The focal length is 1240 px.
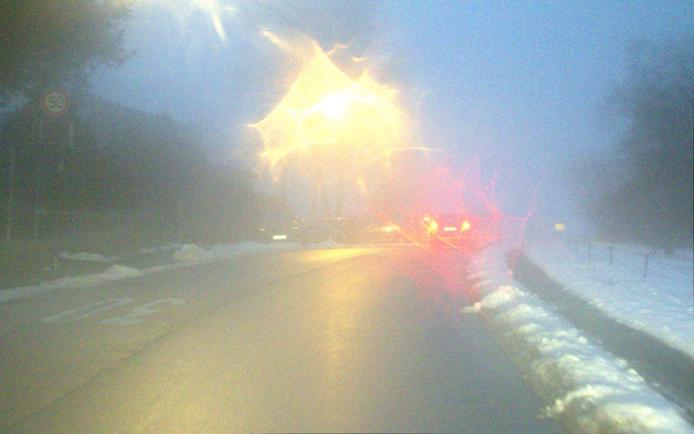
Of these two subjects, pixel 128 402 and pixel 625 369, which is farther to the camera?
pixel 625 369

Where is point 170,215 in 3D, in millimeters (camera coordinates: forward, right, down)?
(42365, -5964, 94)

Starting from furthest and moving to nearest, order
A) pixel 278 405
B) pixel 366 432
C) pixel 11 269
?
pixel 11 269 > pixel 278 405 > pixel 366 432

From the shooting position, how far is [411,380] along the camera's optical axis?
10.2 m

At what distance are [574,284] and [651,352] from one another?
8775mm

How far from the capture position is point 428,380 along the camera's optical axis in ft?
33.5

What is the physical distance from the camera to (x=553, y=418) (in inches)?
330

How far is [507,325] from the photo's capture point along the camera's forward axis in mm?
13795

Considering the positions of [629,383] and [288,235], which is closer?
[629,383]

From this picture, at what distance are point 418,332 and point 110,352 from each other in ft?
11.5

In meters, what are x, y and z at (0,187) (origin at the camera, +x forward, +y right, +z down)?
(23.41, -6.50, -0.48)

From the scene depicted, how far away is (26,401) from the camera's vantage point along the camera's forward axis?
9032 mm

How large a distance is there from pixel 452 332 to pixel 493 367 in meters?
2.48

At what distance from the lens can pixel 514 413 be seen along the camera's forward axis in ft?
28.4

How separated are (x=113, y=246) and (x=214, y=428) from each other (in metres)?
25.0

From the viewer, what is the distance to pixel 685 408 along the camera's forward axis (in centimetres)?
791

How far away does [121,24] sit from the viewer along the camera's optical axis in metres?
35.2

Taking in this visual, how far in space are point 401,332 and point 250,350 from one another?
7.41 feet

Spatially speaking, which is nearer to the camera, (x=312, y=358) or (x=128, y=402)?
(x=128, y=402)

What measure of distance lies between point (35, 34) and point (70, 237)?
4213 mm

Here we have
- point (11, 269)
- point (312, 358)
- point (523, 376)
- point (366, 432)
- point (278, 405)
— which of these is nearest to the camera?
point (366, 432)

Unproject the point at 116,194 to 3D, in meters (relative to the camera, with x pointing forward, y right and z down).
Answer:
(33.77, -6.22, -0.50)

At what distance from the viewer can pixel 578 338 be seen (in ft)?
38.6
